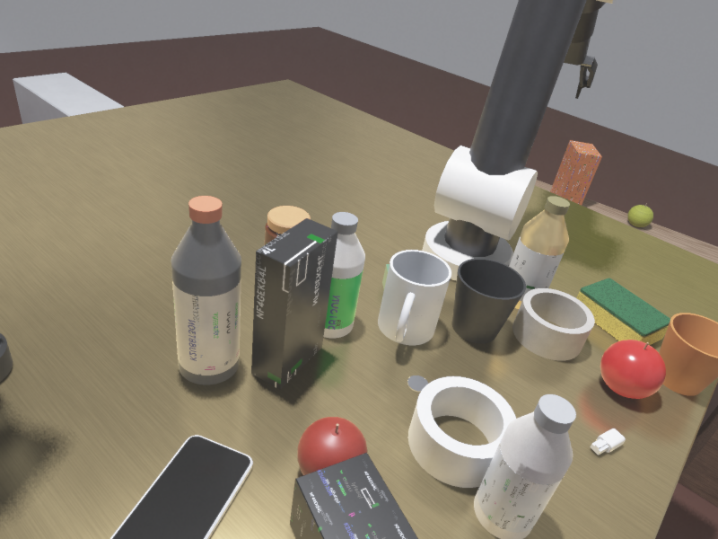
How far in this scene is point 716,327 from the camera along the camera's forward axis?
0.705 metres

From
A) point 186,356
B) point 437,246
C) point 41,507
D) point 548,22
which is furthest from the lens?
point 437,246

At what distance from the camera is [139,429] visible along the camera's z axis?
54.3cm

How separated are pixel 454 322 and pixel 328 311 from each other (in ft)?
0.596

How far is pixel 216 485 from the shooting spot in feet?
1.630

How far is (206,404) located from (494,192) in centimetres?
47.2

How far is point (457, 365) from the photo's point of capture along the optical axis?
68.4 centimetres

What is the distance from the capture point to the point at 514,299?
26.47 inches

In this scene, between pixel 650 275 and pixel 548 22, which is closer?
pixel 548 22

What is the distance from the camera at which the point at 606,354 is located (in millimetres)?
676

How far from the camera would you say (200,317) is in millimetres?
545

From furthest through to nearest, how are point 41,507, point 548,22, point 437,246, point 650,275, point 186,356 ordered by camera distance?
point 650,275 → point 437,246 → point 548,22 → point 186,356 → point 41,507

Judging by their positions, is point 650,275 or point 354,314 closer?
point 354,314

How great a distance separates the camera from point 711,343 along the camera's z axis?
0.711 metres

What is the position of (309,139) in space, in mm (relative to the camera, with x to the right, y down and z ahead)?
(-112, -291, 1214)

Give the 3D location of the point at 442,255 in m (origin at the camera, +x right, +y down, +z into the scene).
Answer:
(0.129, -0.021, 0.829)

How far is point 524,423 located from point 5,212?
794 mm

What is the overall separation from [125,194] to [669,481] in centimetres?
87.2

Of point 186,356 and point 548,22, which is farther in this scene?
point 548,22

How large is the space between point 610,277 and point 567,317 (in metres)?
0.202

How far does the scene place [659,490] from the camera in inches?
22.49

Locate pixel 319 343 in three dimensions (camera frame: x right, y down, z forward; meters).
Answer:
(-0.049, 0.090, 0.660)

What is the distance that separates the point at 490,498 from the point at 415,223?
22.02 inches
